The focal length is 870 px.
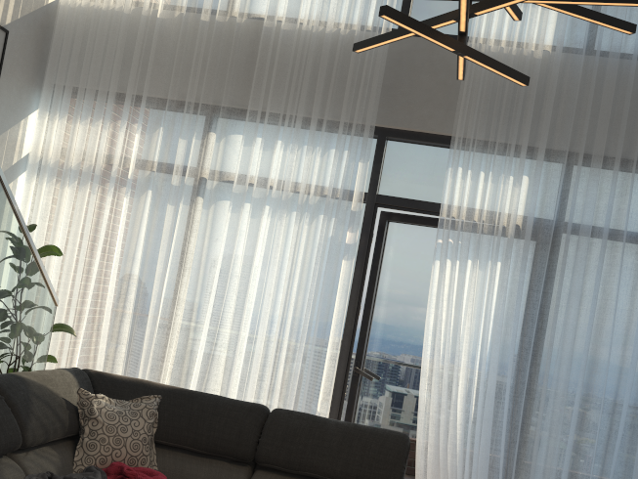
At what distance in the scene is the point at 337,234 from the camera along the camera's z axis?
17.9 feet

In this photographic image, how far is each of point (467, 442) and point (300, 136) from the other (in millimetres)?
2165

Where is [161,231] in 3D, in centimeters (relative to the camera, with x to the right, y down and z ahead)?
(-105, -6, 576)

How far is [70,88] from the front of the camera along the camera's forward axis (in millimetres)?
5847

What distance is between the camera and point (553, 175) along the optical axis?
5.28 meters

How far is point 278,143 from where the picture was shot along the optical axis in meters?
5.75

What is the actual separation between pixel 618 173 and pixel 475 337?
1336 mm

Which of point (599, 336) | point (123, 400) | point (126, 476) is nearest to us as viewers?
point (126, 476)

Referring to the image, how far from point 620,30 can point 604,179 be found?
2860mm

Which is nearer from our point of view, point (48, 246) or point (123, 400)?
point (123, 400)

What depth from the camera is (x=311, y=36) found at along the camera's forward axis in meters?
5.77

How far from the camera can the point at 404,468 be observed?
12.2 ft

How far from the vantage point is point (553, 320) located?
5.21 m

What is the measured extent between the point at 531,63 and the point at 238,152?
1.94 m

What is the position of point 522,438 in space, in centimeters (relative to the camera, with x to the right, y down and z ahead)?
(123, 121, 530)

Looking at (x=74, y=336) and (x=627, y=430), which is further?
(x=74, y=336)

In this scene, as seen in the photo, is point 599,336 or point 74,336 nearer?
point 599,336

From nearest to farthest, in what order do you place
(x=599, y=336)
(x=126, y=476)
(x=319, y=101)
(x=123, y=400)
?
(x=126, y=476), (x=123, y=400), (x=599, y=336), (x=319, y=101)

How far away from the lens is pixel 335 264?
18.0 feet

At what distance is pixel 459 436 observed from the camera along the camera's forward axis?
510 cm

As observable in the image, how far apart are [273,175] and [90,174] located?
1.24 m

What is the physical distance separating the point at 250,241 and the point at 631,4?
355 centimetres

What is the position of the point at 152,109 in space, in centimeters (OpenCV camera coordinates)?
(-110, -86, 573)
